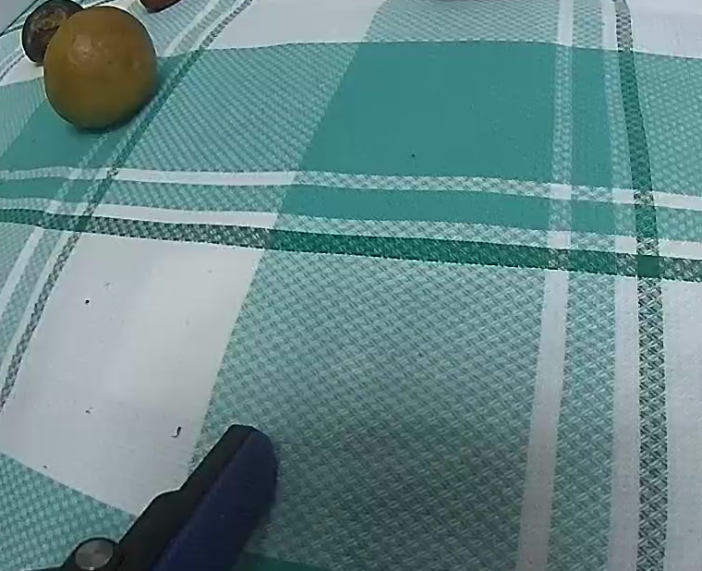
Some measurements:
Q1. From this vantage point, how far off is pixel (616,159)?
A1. Its depth is about 5.7 in.

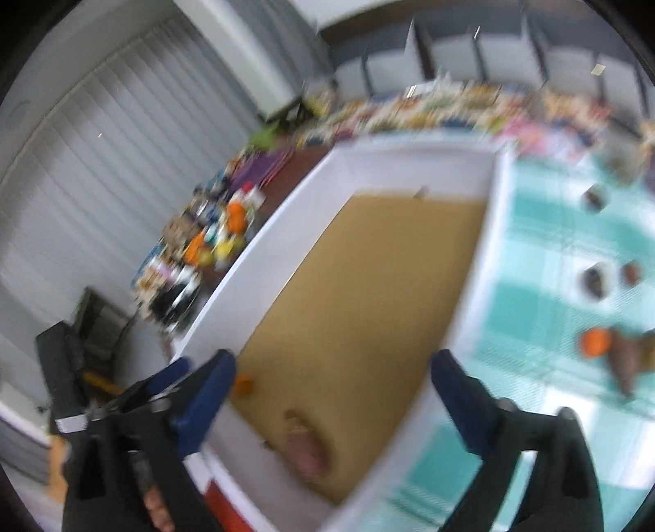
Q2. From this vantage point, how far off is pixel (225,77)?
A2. Its depth is about 82.4 in.

